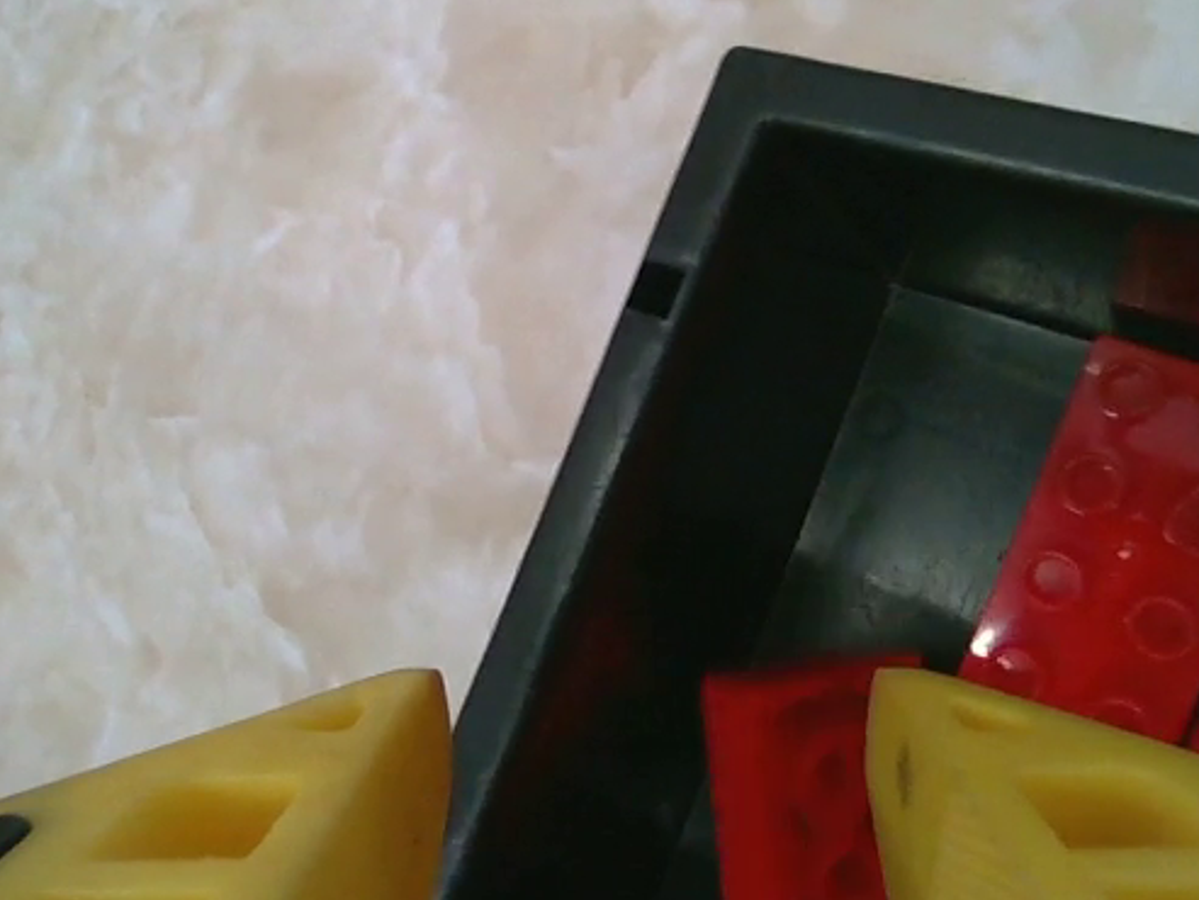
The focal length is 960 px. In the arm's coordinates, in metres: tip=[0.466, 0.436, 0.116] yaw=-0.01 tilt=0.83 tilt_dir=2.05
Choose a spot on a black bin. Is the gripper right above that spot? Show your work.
Black bin: pixel (604, 541)
Where the gripper would land: (845, 677)
Gap right in the image ~ -0.020 m
Gap up in the image ~ 0.019 m
Image right, in the arm's axes = (cos(yaw), sin(yaw)) = (cos(-0.01), sin(-0.01)) = (1.000, -0.010)
Image up, in the arm's axes = (-sin(yaw), cos(yaw)) = (0.010, 1.000)
Move = gap right * image right + gap up * image up = -0.020 * (1.000, -0.010) + 0.019 * (0.010, 1.000) = (-0.020, 0.019) m
Goal = tip + move = (0.466, 0.436) + (-0.020, 0.019) = (0.446, 0.455) m
Distance to move = sqrt((-0.020)**2 + 0.019**2) = 0.028 m
Lined up (within 0.02 m)? 0.028 >= 0.02, so no
